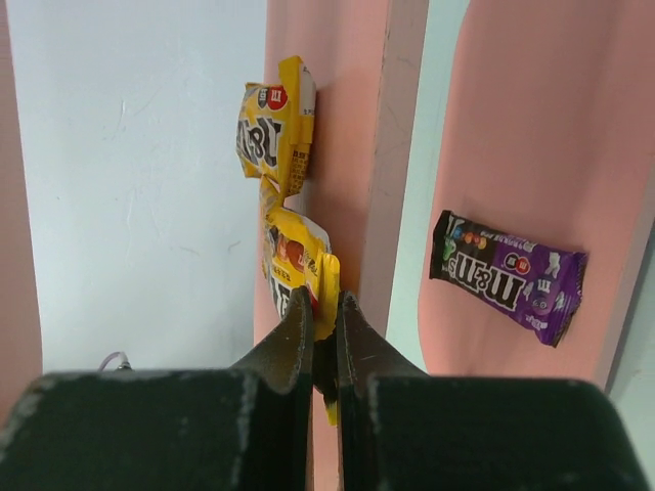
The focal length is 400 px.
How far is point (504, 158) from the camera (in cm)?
29.6
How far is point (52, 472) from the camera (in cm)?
3.0
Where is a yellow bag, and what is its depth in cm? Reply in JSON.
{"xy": [276, 115], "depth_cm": 17.8}
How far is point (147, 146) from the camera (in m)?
0.76
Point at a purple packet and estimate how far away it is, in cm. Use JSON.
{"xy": [530, 280], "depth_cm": 26.2}
